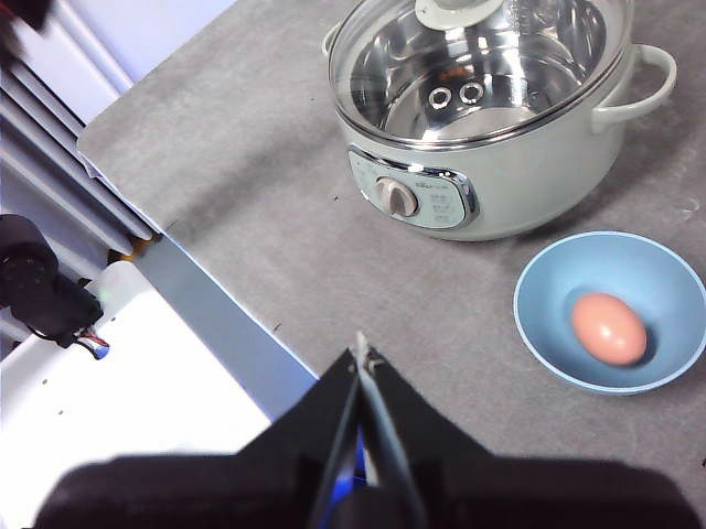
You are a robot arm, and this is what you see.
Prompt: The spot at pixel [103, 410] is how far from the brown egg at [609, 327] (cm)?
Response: Roughly 46.7cm.

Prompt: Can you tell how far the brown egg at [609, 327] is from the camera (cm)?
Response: Roughly 35.4cm.

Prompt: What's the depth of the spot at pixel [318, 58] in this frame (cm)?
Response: Roughly 68.9cm.

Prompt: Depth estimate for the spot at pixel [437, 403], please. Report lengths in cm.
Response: Roughly 39.2cm.

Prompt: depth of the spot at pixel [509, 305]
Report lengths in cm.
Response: Roughly 41.6cm.

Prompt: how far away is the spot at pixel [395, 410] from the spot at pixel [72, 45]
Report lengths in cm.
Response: Roughly 152.8cm.

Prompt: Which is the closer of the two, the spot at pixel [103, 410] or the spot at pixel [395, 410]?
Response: The spot at pixel [395, 410].

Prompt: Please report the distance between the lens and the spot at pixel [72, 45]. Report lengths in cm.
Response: Roughly 128.6cm.

